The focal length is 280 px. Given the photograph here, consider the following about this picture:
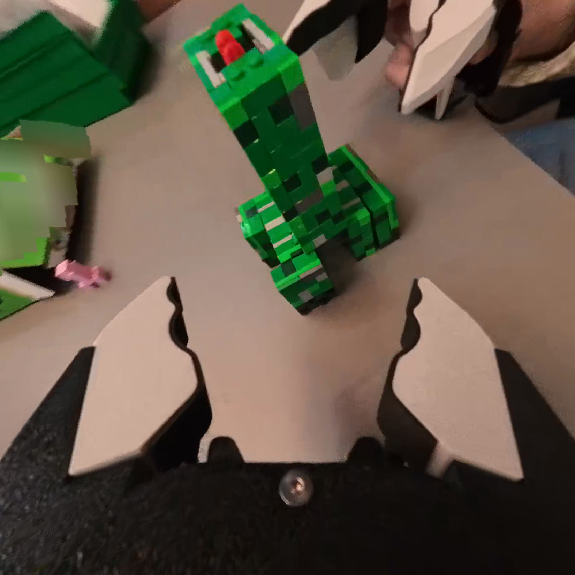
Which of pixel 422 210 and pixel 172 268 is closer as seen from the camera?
pixel 422 210

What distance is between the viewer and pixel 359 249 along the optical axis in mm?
205

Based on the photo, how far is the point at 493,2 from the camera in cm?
13.0

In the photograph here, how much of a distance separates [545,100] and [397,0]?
6.99 inches

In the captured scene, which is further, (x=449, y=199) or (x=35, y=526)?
(x=449, y=199)

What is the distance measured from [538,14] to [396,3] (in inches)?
3.69

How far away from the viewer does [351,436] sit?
17.4cm

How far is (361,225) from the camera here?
182 mm

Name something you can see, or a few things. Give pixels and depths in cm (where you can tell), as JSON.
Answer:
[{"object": "grey table", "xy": [465, 283], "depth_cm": 18.6}, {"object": "green set box", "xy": [12, 210]}]

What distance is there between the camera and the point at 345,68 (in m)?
0.223

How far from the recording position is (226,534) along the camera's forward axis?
0.044 m

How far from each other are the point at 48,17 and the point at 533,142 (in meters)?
0.561

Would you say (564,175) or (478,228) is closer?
(478,228)

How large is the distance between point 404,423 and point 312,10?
0.759 feet

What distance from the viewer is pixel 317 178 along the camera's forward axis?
5.50 inches

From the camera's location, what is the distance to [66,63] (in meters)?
0.399

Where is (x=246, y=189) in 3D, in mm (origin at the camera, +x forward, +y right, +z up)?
(295, -42, 101)

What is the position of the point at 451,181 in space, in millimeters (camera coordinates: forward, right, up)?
(218, 128, 82)
